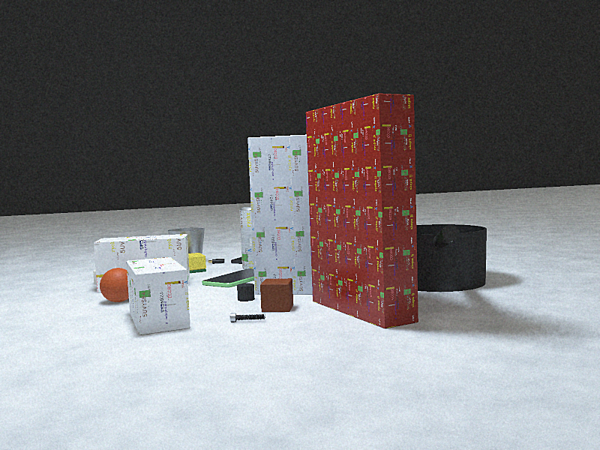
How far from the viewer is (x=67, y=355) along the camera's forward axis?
2.094 ft

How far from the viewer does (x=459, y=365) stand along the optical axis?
1.828 ft

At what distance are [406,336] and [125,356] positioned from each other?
328mm

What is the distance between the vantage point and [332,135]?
2.539 ft

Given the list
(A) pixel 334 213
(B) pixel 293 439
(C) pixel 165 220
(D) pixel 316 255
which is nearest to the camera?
(B) pixel 293 439

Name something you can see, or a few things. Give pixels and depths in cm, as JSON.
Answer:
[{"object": "ball", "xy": [115, 285], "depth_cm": 88.7}, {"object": "phone", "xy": [231, 279], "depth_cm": 103.8}, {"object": "pot", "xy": [451, 259], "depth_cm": 89.2}, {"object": "cap", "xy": [245, 292], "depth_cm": 88.3}]

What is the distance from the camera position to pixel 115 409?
0.48 metres

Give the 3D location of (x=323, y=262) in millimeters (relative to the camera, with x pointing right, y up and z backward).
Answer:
(35, -57, -824)

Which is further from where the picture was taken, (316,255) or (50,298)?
(50,298)

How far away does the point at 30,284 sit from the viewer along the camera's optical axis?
1.11m

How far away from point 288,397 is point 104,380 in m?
0.20

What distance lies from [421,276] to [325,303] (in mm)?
182

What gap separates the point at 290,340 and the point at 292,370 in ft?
0.35

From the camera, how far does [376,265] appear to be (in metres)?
0.70

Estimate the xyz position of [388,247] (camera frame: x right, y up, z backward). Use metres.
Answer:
(0.110, -0.029, -0.692)

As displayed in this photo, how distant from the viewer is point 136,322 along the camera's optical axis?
2.410 ft

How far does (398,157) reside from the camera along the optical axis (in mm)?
691

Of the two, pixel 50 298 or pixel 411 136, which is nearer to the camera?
pixel 411 136
